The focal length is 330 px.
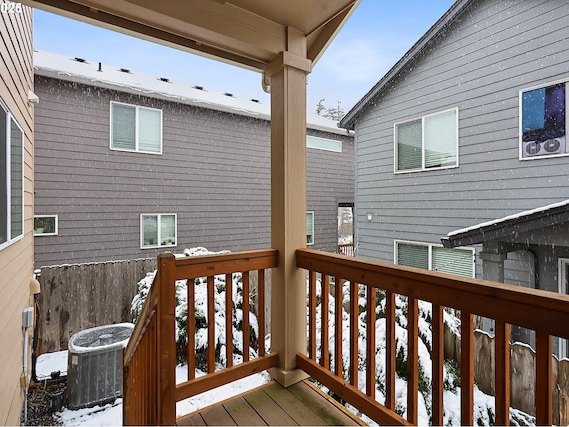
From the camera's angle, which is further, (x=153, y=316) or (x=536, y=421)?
(x=153, y=316)

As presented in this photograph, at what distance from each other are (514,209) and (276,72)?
309cm

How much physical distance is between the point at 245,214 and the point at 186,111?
2.45 metres

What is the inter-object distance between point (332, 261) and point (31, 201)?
14.0ft

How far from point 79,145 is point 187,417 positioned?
541 centimetres

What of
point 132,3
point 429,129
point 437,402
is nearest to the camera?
point 437,402

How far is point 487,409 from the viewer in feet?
7.90

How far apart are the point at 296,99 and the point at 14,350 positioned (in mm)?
3311

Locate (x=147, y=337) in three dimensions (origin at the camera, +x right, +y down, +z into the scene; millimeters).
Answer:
(-742, 674, 1809)

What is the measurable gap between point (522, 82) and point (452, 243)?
6.43 feet

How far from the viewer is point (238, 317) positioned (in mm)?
4065

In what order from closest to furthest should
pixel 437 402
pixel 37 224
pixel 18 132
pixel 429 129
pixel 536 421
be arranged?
pixel 536 421 → pixel 437 402 → pixel 18 132 → pixel 429 129 → pixel 37 224

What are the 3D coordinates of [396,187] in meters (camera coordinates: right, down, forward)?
(1.65, -0.38, 4.75)

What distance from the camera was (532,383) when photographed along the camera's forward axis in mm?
2348

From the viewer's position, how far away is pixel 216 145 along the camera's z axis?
7074 millimetres

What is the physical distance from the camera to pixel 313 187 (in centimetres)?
802

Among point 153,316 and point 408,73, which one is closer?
point 153,316

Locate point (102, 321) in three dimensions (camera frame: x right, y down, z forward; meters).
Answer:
(-2.78, 1.66, 5.13)

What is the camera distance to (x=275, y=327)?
2.27 metres

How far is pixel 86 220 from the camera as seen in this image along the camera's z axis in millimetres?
5740

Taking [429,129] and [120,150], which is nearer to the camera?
[429,129]

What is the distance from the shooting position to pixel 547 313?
3.25 feet

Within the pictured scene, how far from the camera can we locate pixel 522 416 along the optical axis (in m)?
2.33
